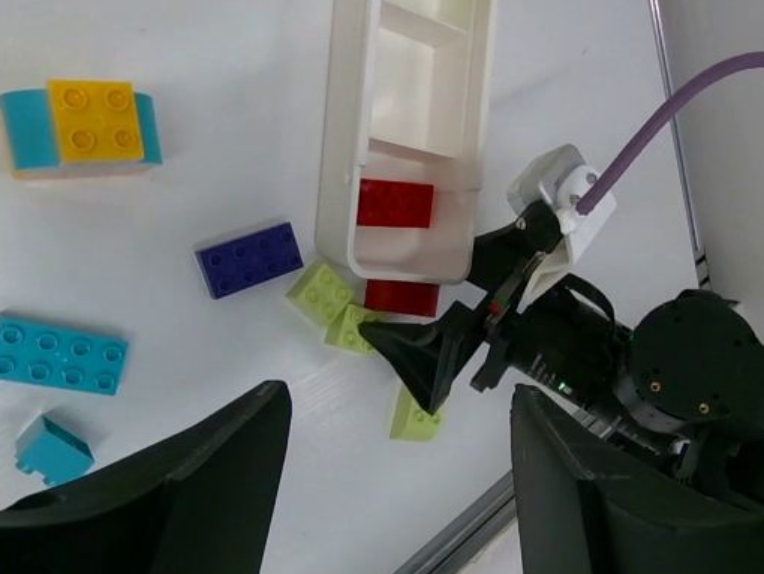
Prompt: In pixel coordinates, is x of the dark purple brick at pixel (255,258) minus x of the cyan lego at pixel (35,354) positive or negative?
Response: Positive

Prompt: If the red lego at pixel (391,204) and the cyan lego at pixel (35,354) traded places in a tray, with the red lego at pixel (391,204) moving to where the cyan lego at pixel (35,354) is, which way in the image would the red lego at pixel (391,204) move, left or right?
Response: Left

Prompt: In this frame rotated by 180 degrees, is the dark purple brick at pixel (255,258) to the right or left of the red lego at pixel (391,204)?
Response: Right

